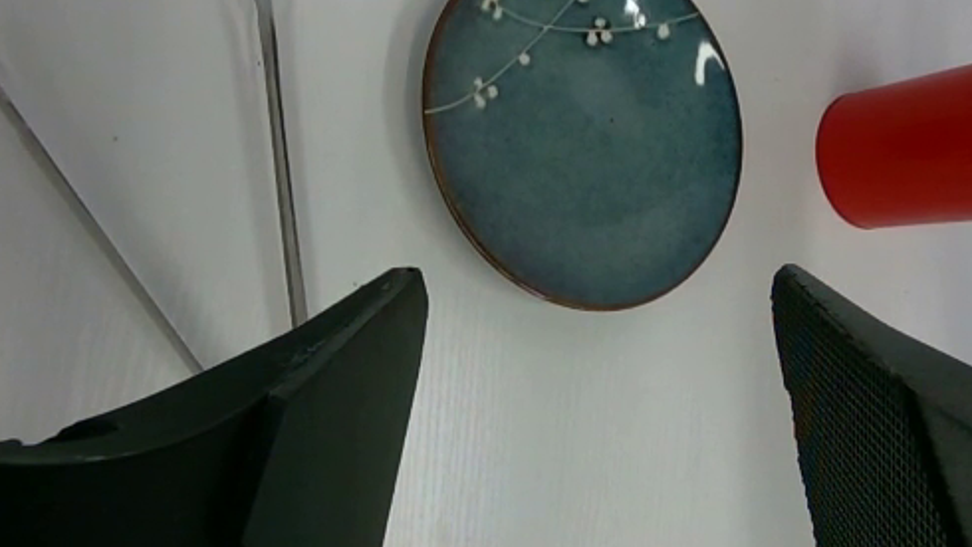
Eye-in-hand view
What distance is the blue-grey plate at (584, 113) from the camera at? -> Estimated at 449 millimeters.
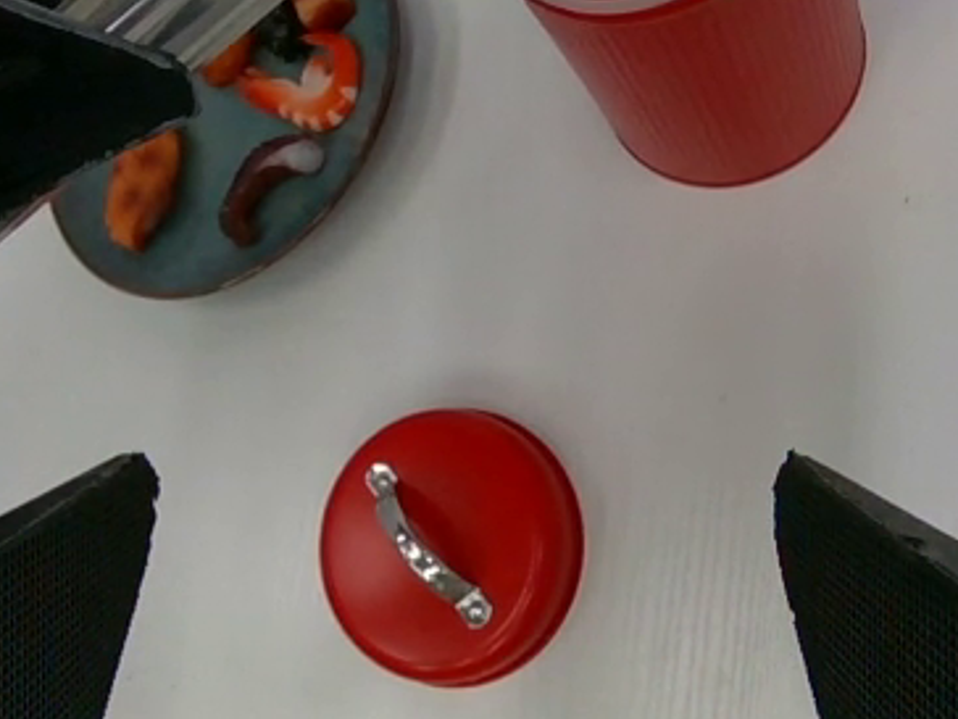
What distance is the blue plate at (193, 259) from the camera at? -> Estimated at 489 millimeters.
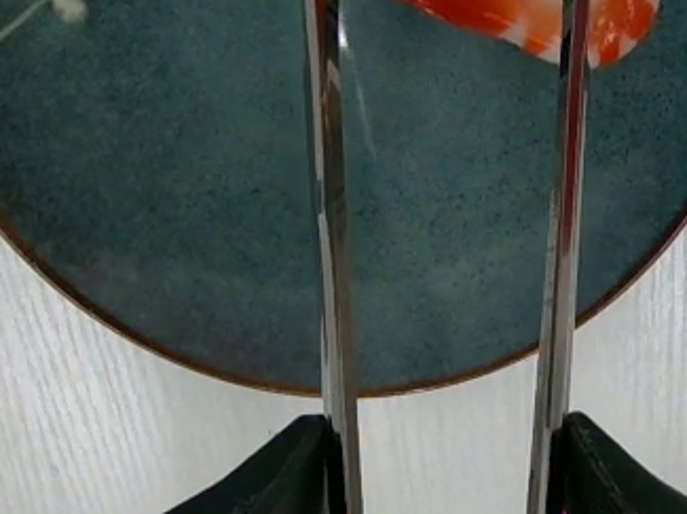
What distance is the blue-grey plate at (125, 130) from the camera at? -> Estimated at 217 millimeters.
